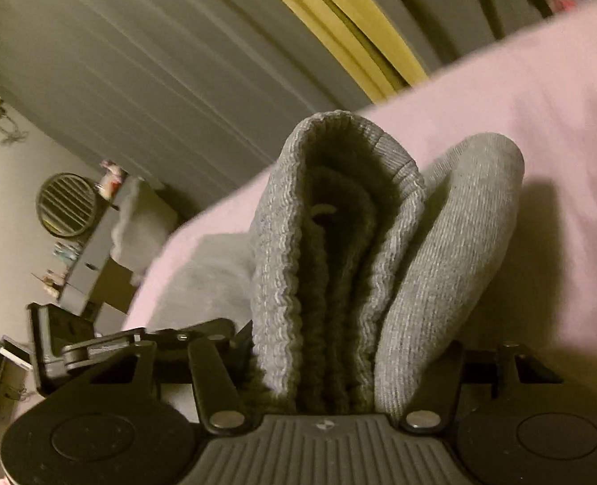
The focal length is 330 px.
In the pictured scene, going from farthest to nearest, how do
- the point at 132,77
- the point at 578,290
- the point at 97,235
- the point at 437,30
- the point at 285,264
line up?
the point at 97,235 → the point at 132,77 → the point at 437,30 → the point at 578,290 → the point at 285,264

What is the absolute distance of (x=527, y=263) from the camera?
0.558ft

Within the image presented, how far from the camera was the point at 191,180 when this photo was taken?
1601 mm

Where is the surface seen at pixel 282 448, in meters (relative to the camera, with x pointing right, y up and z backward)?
(-0.003, -0.036, -0.050)

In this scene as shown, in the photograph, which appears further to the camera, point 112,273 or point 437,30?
point 112,273

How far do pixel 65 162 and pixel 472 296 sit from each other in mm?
2192

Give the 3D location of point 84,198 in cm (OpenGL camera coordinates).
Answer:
(-129.4, 26.2, -167.6)

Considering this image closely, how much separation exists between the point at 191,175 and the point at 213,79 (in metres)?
0.571

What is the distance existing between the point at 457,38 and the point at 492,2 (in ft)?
0.593

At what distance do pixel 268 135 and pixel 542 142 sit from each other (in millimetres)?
1189

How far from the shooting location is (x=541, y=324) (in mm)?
145

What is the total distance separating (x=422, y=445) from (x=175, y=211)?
175.4 cm

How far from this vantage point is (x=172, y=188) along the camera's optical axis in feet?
5.526

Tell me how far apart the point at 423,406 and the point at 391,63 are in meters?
1.111

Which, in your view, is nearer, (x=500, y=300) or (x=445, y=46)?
(x=500, y=300)

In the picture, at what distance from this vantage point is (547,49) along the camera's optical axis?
0.233m

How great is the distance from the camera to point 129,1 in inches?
34.19

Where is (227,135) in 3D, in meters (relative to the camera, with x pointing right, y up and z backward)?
(-0.305, 0.449, -1.330)

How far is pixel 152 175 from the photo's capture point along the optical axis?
163.2 centimetres

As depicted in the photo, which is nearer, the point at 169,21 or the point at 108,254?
the point at 169,21

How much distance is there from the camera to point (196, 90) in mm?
1170

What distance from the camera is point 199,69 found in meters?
1.092

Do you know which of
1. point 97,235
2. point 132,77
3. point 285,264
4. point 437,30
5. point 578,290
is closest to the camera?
point 285,264
